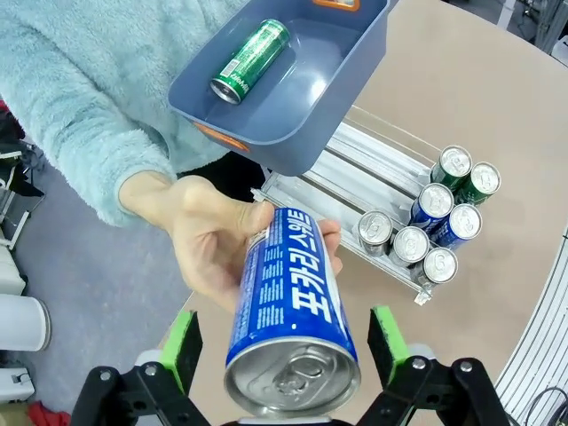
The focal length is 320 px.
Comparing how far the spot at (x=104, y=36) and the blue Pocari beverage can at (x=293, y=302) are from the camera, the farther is the spot at (x=104, y=36).
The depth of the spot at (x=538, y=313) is 56.3 cm.
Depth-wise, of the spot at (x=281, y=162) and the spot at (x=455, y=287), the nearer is the spot at (x=281, y=162).
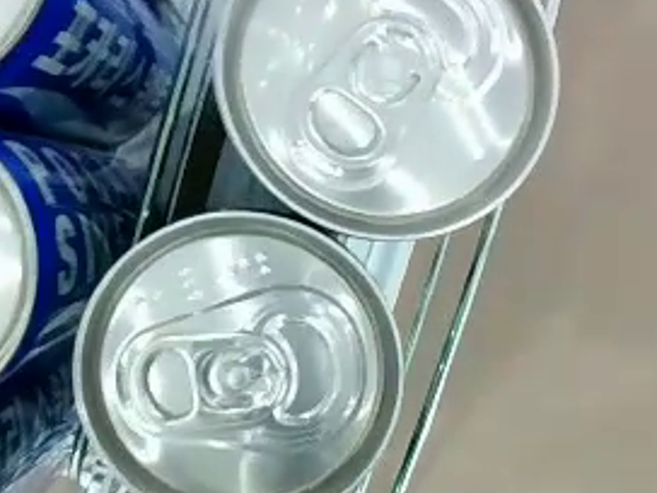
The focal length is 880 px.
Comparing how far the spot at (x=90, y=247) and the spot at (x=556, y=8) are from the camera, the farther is the spot at (x=556, y=8).
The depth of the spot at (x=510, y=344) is 28.0 cm.
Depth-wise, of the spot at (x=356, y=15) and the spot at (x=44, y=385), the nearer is the spot at (x=356, y=15).
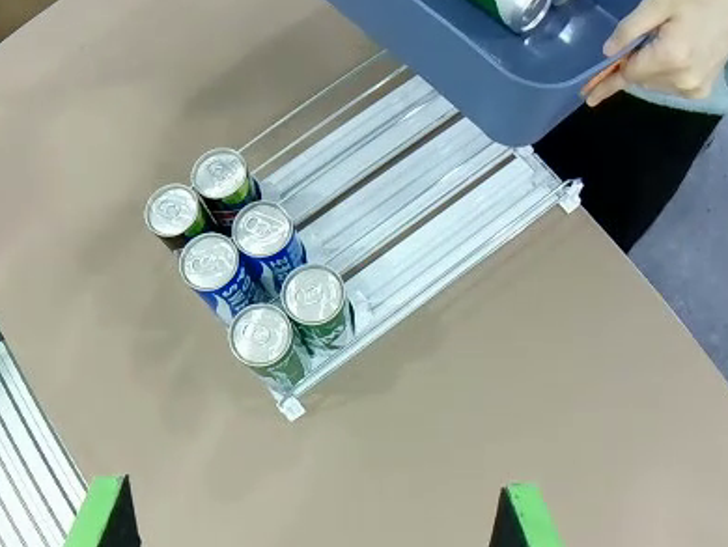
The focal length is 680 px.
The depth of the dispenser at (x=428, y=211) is 70.5 cm.
